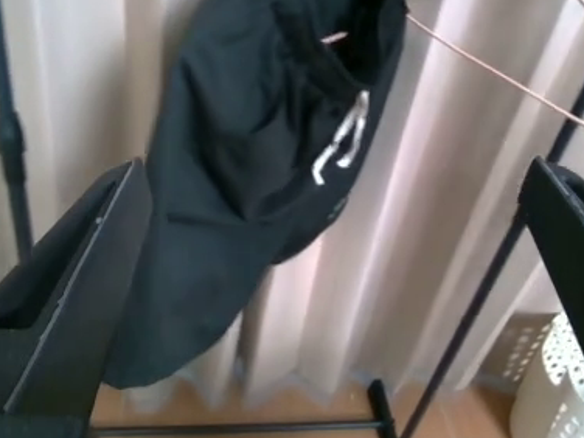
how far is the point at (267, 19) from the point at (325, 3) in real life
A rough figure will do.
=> 0.17 metres
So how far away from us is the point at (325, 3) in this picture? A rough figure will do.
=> 0.62 metres
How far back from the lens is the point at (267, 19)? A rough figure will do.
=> 0.49 metres
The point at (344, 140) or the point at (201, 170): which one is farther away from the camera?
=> The point at (344, 140)
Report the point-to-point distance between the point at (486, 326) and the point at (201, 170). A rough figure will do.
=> 1.00 metres
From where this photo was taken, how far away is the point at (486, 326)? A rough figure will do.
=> 1.29 metres
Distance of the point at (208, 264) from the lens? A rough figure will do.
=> 0.63 metres
